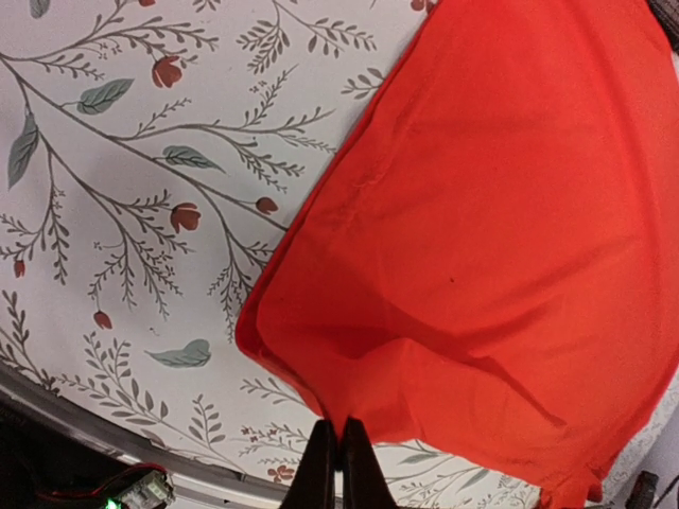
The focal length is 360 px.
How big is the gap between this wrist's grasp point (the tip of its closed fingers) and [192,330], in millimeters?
78

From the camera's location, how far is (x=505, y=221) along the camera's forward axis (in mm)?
174

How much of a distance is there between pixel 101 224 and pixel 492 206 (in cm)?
17.7

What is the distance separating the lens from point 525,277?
0.189 metres

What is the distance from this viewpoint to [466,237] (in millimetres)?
168

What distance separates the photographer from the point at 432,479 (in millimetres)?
215

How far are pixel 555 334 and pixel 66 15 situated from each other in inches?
12.65

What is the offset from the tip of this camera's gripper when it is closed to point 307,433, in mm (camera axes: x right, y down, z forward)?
(-15, 43, 77)

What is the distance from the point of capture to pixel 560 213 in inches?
7.41

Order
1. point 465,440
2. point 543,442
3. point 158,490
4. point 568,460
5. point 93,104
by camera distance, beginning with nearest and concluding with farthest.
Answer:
point 93,104, point 158,490, point 465,440, point 543,442, point 568,460

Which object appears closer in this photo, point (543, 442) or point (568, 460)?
point (543, 442)

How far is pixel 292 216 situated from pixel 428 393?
0.121 m

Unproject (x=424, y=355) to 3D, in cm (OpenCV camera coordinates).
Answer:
(4.5, 5.4, 17.6)

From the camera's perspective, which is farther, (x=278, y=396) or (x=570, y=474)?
(x=570, y=474)

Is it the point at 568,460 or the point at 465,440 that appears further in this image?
the point at 568,460

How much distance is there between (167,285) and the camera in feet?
0.436

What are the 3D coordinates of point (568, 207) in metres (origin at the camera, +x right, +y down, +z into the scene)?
(0.142, -0.026, 0.189)

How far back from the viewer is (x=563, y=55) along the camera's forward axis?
16.5 centimetres

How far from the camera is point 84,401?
0.130 metres

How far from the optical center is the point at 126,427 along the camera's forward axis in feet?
0.458

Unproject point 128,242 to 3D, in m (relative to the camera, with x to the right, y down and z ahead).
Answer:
(-0.080, -0.003, 0.124)

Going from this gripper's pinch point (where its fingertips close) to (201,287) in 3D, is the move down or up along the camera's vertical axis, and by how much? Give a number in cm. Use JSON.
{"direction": "up", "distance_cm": 3.7}

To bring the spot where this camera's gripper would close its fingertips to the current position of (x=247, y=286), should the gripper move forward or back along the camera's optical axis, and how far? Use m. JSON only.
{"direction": "forward", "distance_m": 0.050}

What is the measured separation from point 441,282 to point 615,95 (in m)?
0.194

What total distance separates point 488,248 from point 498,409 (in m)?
0.118

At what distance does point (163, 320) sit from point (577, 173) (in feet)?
0.784

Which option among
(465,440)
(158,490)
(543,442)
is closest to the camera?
(158,490)
